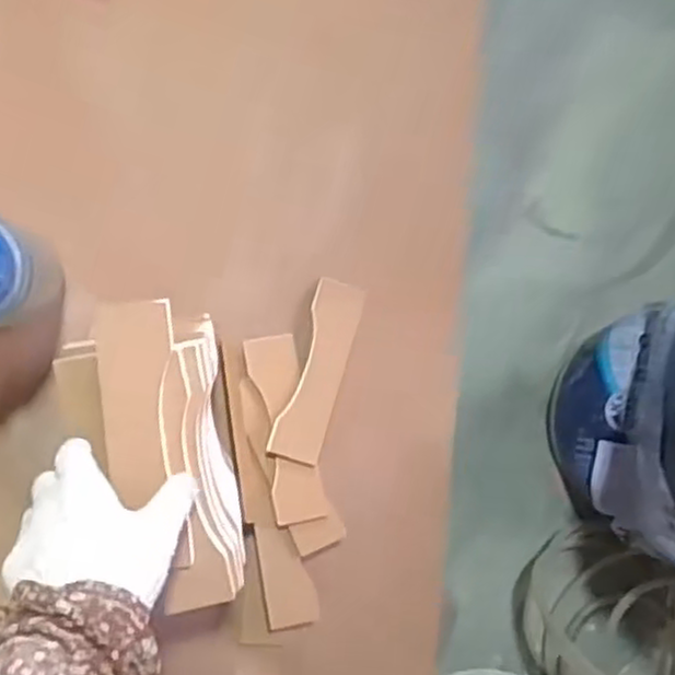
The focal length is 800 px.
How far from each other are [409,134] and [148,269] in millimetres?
295

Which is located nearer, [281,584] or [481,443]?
[281,584]

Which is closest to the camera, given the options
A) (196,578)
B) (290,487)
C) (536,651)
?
(196,578)

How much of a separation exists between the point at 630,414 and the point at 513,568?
24.9 cm

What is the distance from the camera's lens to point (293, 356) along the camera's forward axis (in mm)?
820

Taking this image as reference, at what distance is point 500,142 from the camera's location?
40.80 inches

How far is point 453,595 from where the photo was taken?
1022 millimetres

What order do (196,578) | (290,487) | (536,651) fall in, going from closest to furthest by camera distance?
(196,578) → (290,487) → (536,651)

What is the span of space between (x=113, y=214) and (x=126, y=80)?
13.2 centimetres

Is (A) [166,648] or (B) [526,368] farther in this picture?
(B) [526,368]

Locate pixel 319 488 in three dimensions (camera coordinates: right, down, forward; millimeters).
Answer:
(-18, 152, 803)

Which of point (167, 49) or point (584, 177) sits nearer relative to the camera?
point (167, 49)

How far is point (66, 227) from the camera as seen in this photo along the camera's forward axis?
798 mm

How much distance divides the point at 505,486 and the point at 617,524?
14.9cm

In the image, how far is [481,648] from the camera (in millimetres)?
1021

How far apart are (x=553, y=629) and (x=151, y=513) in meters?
0.677

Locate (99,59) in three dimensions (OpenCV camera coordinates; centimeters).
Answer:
(-23.4, -27.2, 79.8)

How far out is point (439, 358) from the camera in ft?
2.736

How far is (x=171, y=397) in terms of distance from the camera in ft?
1.872

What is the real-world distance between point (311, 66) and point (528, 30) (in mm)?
360

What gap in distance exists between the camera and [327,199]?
2.720 ft

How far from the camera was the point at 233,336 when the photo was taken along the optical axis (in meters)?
0.814

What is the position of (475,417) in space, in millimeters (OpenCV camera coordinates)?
(178, 103, 1036)
